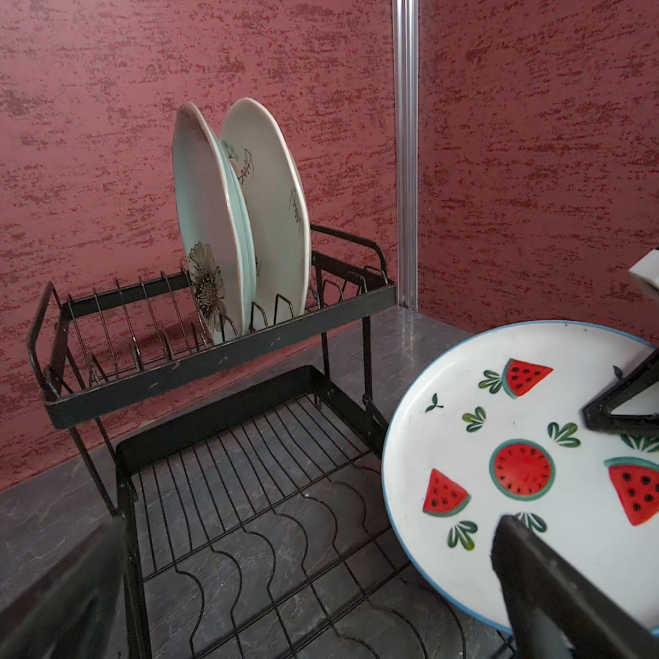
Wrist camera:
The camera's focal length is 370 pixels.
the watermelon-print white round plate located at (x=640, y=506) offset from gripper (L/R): 18 centimetres right
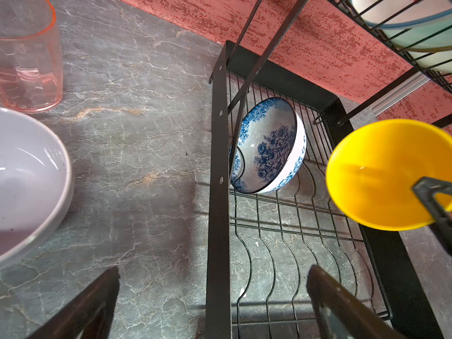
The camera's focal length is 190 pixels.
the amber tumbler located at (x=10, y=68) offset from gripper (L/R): 17 centimetres left
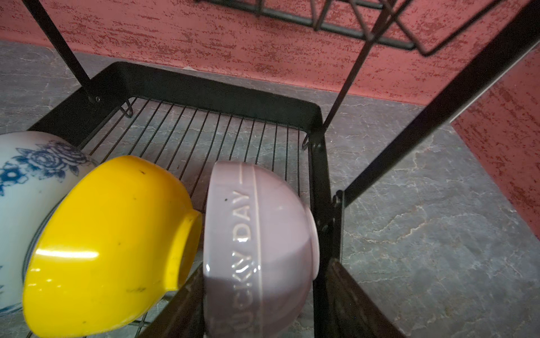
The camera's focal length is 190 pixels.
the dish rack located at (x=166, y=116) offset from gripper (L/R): 15 centimetres left
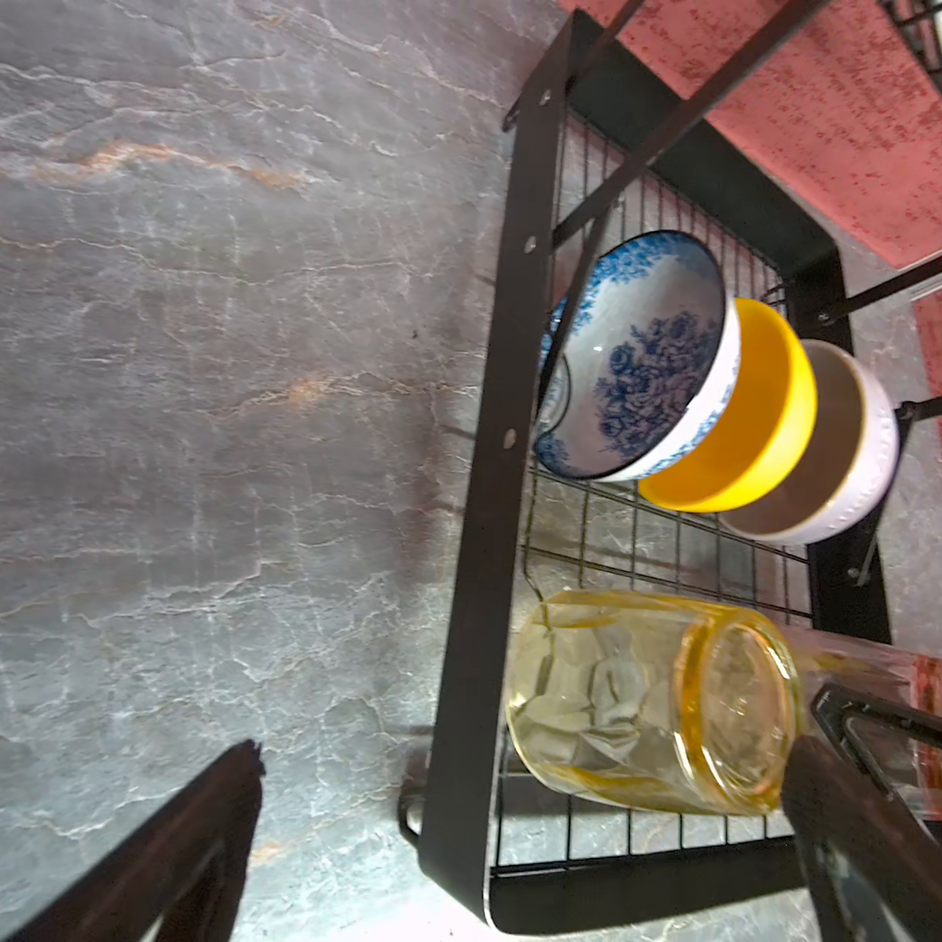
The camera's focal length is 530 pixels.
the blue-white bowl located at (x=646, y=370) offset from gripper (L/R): 7 centimetres right
